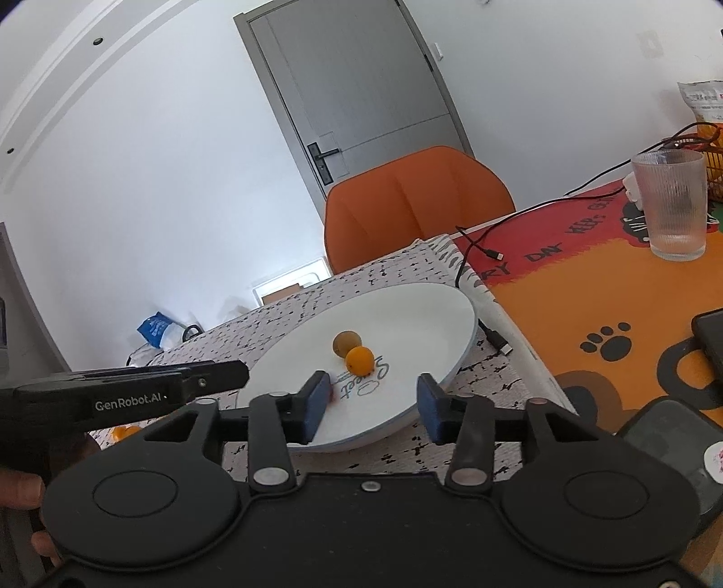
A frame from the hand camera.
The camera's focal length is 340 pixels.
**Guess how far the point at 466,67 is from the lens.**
approximately 116 cm

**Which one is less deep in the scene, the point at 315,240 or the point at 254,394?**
the point at 254,394

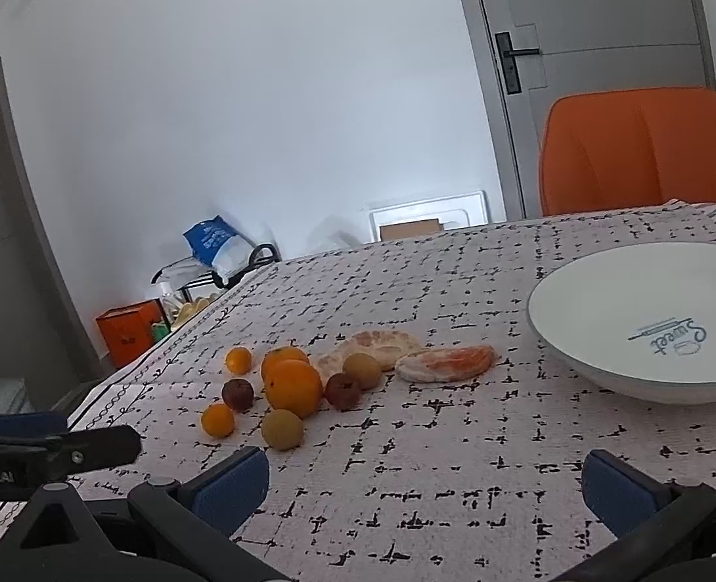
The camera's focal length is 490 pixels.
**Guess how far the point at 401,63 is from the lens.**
approximately 172 cm

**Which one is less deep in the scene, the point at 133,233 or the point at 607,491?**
the point at 607,491

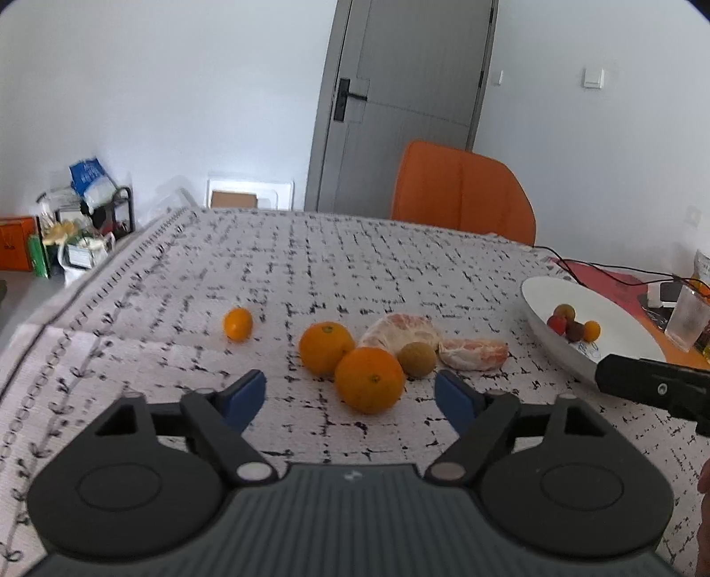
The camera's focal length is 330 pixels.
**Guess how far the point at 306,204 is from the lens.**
approximately 172 cm

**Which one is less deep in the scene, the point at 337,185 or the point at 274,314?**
the point at 274,314

